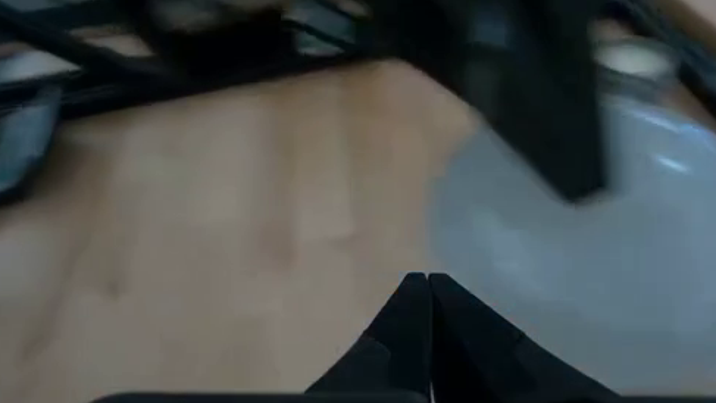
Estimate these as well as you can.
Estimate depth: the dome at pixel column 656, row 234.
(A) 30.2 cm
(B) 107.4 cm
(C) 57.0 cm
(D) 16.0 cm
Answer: (A)
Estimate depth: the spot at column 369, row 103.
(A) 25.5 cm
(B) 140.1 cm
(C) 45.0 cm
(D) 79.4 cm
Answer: (C)
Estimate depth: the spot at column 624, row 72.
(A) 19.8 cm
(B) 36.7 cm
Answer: (B)
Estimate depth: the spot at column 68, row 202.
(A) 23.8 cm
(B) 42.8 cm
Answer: (B)
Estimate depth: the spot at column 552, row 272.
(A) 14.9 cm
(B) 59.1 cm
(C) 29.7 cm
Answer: (C)
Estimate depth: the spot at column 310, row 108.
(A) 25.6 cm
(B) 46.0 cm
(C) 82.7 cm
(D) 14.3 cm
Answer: (B)
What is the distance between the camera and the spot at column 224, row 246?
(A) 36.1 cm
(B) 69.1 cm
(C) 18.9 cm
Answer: (A)
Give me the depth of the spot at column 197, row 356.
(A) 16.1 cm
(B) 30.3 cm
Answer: (B)
